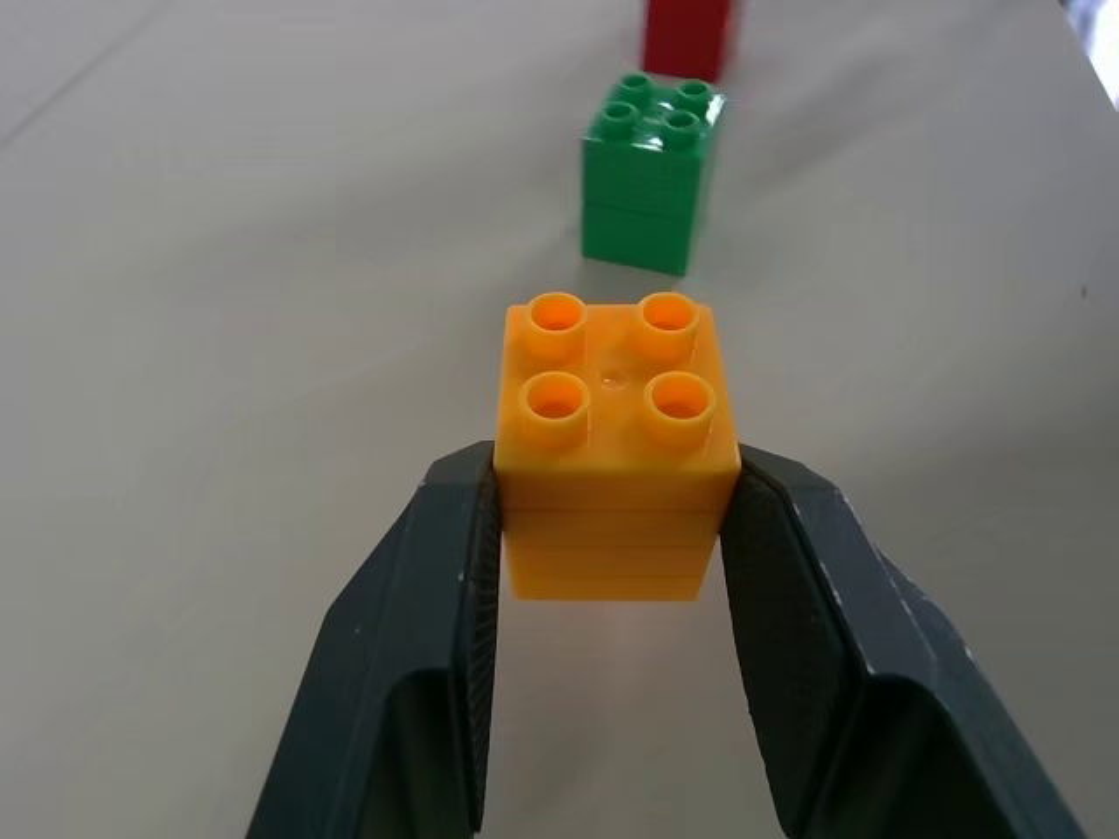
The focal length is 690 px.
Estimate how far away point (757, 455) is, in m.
0.094
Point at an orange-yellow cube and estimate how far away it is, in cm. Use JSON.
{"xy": [612, 446], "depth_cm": 9.1}
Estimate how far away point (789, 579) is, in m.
0.072
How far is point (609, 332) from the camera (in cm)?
10.5
